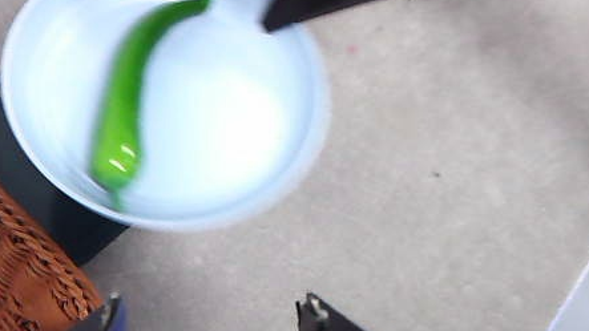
For horizontal centring in the image, the glossy dark-green pepper has to move to the right.
To place the shallow blue plate at (230, 128) at the glossy dark-green pepper, the robot would have to move it horizontally to the left in the image.
